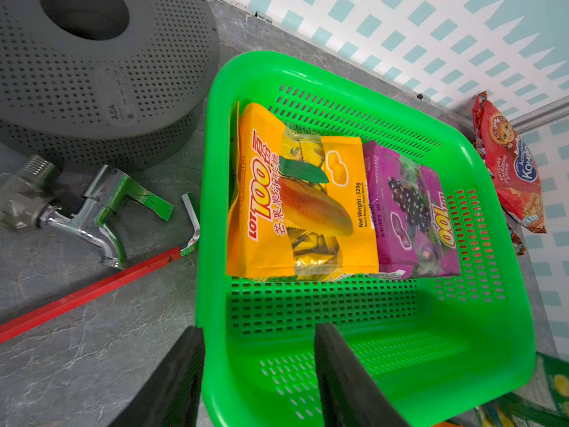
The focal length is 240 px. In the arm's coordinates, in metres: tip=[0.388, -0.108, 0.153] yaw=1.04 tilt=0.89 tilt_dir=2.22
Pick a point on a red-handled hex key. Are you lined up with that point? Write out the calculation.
Red-handled hex key: at (0, 334)
Spot straight below the gripper: (219, 327)
Gap right in the image ≈ -0.121 m
Gap up in the image ≈ -0.006 m
Image right, in the arm's axes = (cos(yaw), sin(yaw)) = (cos(1.04), sin(1.04)) = (0.506, 0.862)
Image up, in the arm's axes = (-sin(yaw), cos(yaw)) = (-0.862, 0.506)
Move = gap right · image right + gap up · image up = -0.121 · (0.506, 0.862) + (-0.006) · (-0.862, 0.506) = (-0.056, -0.107) m
Goal = tip + move = (0.388, -0.108) + (-0.056, -0.107) = (0.332, -0.215) m
Distance to move = √((-0.056)² + (-0.107)²) = 0.121 m
Lined up (within 0.02 m)? 0.121 ≥ 0.02, so no
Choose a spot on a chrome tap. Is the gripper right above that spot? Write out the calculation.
Chrome tap: at (22, 206)
Spot straight below the gripper: (219, 327)
Gap right in the image ≈ -0.123 m
Gap up in the image ≈ 0.072 m
Image right, in the arm's axes = (cos(yaw), sin(yaw)) = (cos(1.04), sin(1.04)) = (0.506, 0.862)
Image up, in the arm's axes = (-sin(yaw), cos(yaw)) = (-0.862, 0.506)
Move = gap right · image right + gap up · image up = -0.123 · (0.506, 0.862) + 0.072 · (-0.862, 0.506) = (-0.124, -0.070) m
Goal = tip + move = (0.388, -0.108) + (-0.124, -0.070) = (0.264, -0.178) m
Distance to move = √((-0.124)² + (-0.070)²) = 0.142 m
Lined up (within 0.02 m)? 0.142 ≥ 0.02, so no
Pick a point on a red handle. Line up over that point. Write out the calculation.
Red handle: at (46, 313)
Spot straight below the gripper: (219, 327)
Gap right in the image ≈ -0.099 m
Gap up in the image ≈ 0.005 m
Image right, in the arm's axes = (cos(yaw), sin(yaw)) = (cos(1.04), sin(1.04)) = (0.506, 0.862)
Image up, in the arm's axes = (-sin(yaw), cos(yaw)) = (-0.862, 0.506)
Move = gap right · image right + gap up · image up = -0.099 · (0.506, 0.862) + 0.005 · (-0.862, 0.506) = (-0.054, -0.083) m
Goal = tip + move = (0.388, -0.108) + (-0.054, -0.083) = (0.334, -0.191) m
Distance to move = √((-0.054)² + (-0.083)²) = 0.099 m
Already lined up (within 0.02 m)? 0.099 ≥ 0.02, so no
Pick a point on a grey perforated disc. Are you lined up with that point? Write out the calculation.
Grey perforated disc: at (84, 68)
Spot straight below the gripper: (219, 327)
Gap right in the image ≈ -0.096 m
Gap up in the image ≈ 0.155 m
Image right, in the arm's axes = (cos(yaw), sin(yaw)) = (cos(1.04), sin(1.04)) = (0.506, 0.862)
Image up, in the arm's axes = (-sin(yaw), cos(yaw)) = (-0.862, 0.506)
Move = gap right · image right + gap up · image up = -0.096 · (0.506, 0.862) + 0.155 · (-0.862, 0.506) = (-0.182, -0.004) m
Goal = tip + move = (0.388, -0.108) + (-0.182, -0.004) = (0.206, -0.112) m
Distance to move = √((-0.182)² + (-0.004)²) = 0.182 m
Lined up (within 0.02 m)? 0.182 ≥ 0.02, so no
